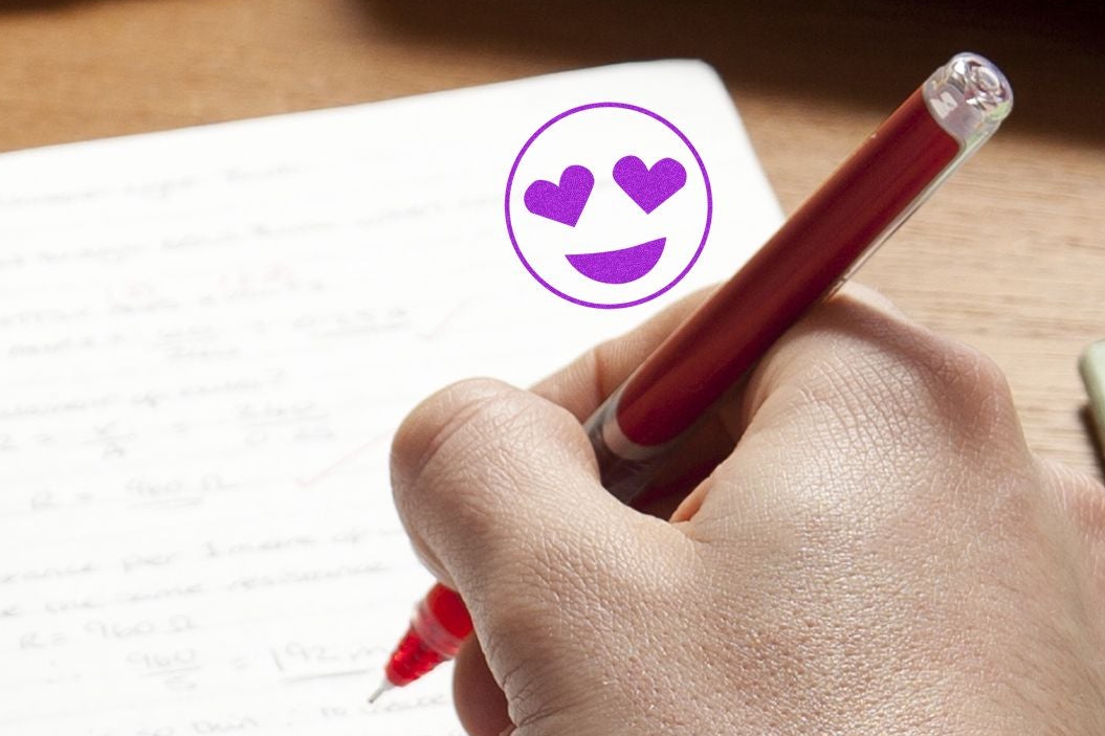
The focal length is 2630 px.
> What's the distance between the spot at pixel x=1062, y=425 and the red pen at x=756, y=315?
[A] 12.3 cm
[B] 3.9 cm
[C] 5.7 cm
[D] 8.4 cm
[A]
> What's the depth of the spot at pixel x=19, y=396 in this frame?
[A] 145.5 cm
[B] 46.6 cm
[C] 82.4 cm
[B]
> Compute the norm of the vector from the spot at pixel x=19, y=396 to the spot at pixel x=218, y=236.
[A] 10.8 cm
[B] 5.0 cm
[B]
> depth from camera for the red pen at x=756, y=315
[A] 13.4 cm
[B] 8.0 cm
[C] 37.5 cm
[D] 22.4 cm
[C]
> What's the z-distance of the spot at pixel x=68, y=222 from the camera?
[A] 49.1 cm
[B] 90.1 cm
[A]
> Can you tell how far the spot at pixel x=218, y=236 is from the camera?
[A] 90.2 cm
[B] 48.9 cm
[B]
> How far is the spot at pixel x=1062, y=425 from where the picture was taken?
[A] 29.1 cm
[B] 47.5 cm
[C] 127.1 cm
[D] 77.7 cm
[B]
